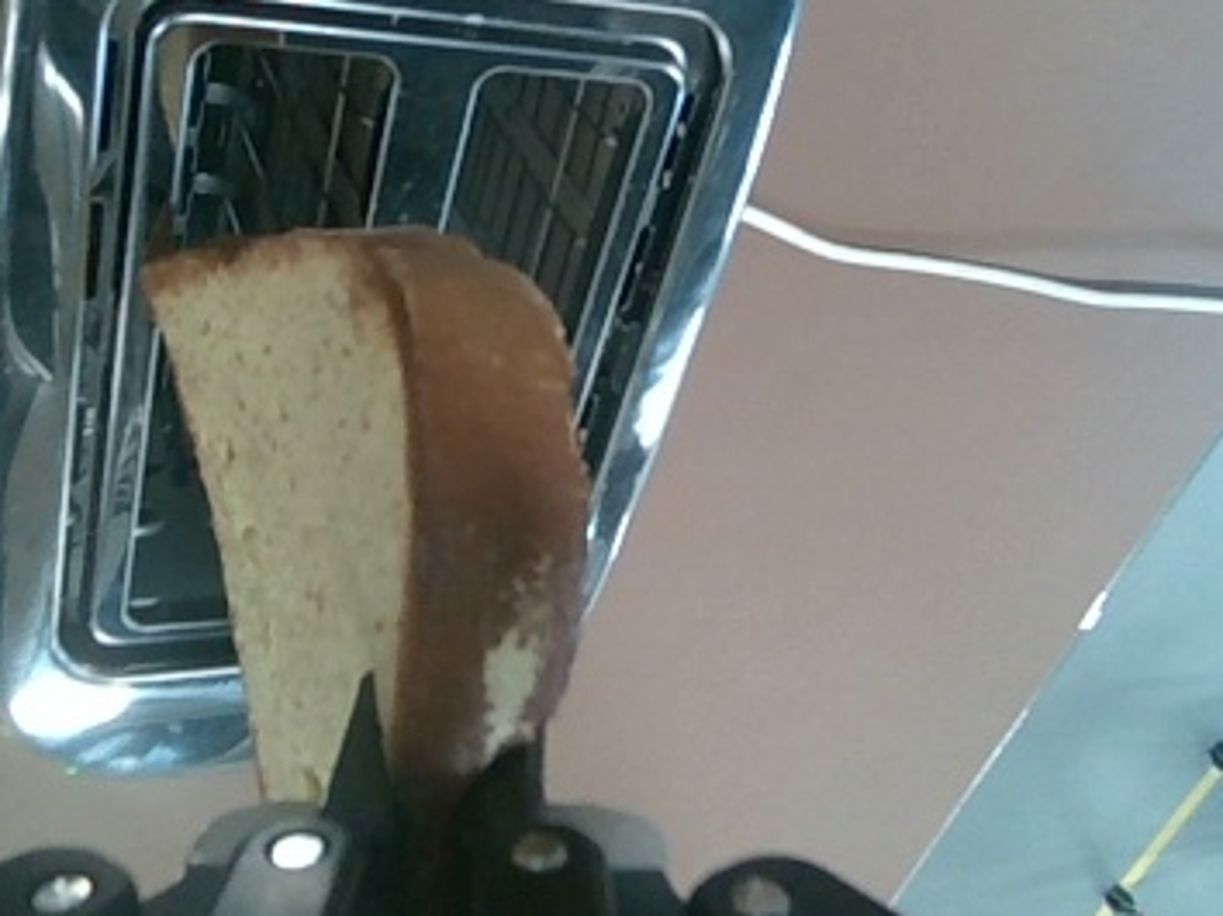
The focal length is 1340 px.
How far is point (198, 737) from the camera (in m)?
0.315
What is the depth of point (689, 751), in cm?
72.6
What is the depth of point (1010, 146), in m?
0.568
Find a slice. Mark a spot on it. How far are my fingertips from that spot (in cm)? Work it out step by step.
Where the fingertips would meet: at (459, 755), depth ≈ 16.4 cm
Slice: at (367, 471), depth ≈ 14.4 cm
Forward = object depth − fingertip depth = 14.4 − 16.4 = -2.0 cm
Right of the fingertips ≈ -0.9 cm
Down from the fingertips ≈ -3.8 cm
Straight-line distance = √(forward² + right² + down²) = √((-2.0)² + (-0.9)² + (-3.8)²) = 4.4 cm
